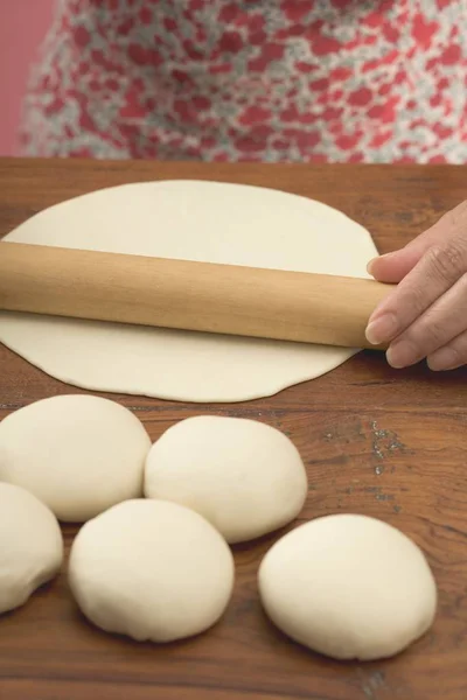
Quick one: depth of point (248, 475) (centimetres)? It's 58.1 centimeters away.
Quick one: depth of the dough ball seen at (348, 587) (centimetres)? It's 53.4 centimeters away.
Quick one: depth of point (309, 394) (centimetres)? It's 68.3 centimeters away.
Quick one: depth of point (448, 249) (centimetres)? It's 68.8 centimeters away.
